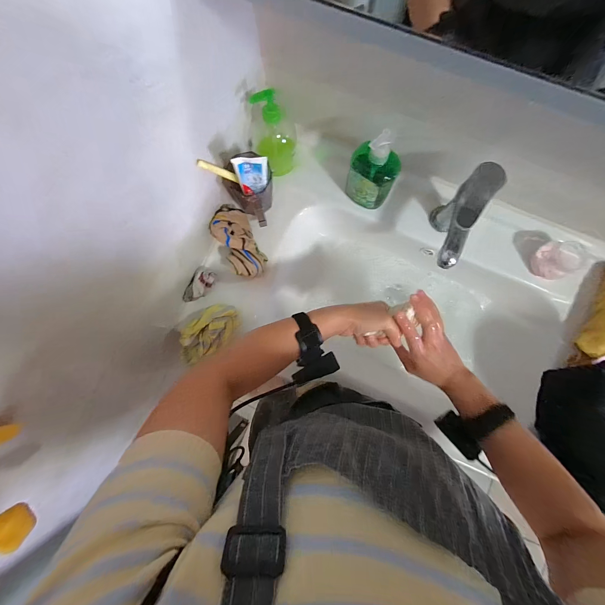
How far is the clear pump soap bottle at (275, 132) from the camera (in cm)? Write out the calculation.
Edges: (267, 88), (280, 176)
Physical size ≈ 16.0 cm
Size in the image = √((280 − 267)² + (176 − 88)²) = 89 px
Focal length ≈ 280 px
Distance = focal length × physical size / size in the image = 280 × 16.0 / 89 = 50.3 cm
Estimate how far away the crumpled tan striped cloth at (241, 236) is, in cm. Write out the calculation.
Edges: (218, 208), (260, 274)
Physical size ≈ 14.8 cm
Size in the image = √((260 − 218)² + (274 − 208)²) = 78 px
Distance = focal length × physical size / size in the image = 280 × 14.8 / 78 = 53.1 cm
